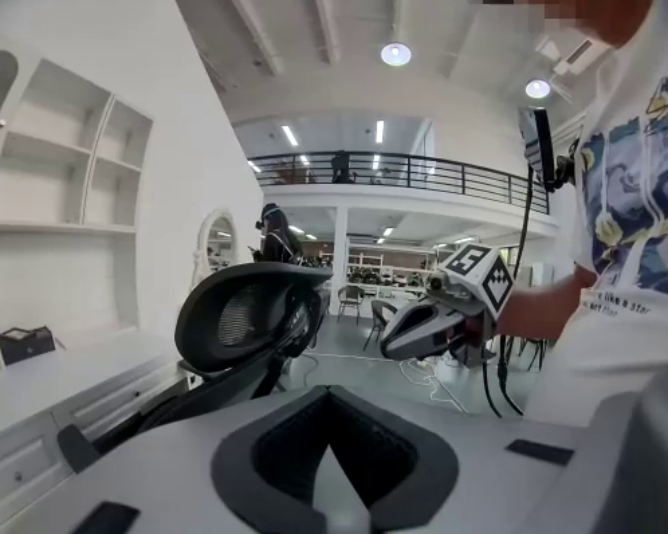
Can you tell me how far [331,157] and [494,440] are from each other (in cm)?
510.4

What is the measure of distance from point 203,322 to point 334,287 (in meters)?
3.830

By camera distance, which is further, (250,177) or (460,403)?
(250,177)

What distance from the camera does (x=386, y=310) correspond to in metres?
2.888

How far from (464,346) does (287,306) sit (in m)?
0.266

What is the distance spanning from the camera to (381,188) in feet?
12.848

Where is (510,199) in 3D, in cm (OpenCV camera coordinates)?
(390.4, -158.7, 362.3)

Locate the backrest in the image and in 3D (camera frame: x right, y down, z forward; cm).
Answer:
(243, 319), at (-12.7, 7.3, 26.2)

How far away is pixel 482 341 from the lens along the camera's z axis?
0.207m

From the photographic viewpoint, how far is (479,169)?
3.761 meters

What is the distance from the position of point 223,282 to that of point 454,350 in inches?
11.84

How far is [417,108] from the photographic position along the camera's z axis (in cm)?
377.3

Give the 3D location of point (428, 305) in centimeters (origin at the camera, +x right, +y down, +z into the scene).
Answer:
(12.9, 5.1, 25.8)

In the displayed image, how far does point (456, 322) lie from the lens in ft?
0.677

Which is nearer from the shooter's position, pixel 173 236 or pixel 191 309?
pixel 191 309

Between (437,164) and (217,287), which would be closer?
(217,287)

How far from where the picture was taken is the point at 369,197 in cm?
397.0

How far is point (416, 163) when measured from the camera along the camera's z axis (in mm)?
4087
